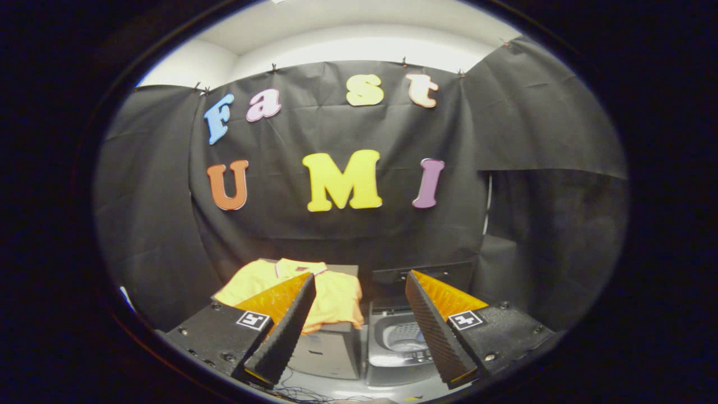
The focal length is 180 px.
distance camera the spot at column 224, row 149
Its depth is about 73 centimeters.
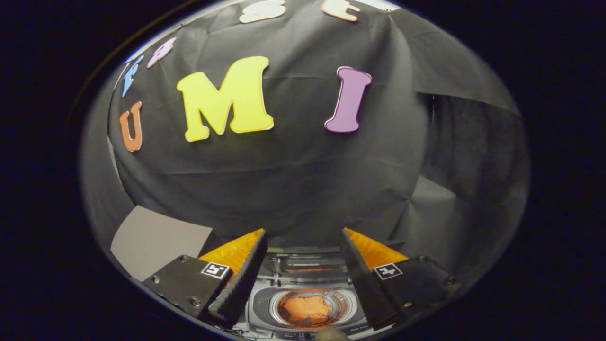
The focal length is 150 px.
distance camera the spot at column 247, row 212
Its depth is about 70 centimeters.
